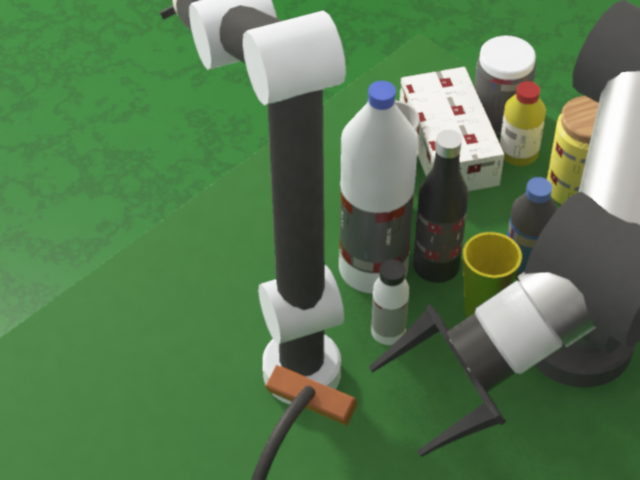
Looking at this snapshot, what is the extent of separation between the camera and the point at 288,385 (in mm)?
1464

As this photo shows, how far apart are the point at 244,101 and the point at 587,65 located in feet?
6.24

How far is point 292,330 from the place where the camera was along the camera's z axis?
1.60 meters

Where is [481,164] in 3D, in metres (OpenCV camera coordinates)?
(0.211, -0.099, 1.896)

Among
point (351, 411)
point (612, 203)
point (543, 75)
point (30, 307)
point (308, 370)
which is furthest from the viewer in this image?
point (543, 75)

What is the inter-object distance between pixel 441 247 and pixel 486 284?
93mm

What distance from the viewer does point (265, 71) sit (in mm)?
1318

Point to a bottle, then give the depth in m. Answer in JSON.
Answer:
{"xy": [441, 213], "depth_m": 1.730}

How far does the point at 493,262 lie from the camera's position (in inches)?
69.73

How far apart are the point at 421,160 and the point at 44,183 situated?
4.452ft

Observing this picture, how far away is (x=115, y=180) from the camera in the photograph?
3.11 metres

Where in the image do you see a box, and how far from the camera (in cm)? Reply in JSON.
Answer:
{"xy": [459, 113], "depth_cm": 193.8}

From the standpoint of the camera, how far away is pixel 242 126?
321.4 centimetres

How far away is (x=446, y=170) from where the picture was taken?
1.69m

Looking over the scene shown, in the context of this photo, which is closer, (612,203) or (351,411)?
(612,203)

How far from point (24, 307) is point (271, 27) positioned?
1676 millimetres

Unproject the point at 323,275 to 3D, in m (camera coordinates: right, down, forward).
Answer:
(0.004, 0.039, 1.585)

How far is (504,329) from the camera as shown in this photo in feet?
4.28

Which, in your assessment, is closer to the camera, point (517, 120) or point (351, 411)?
point (351, 411)
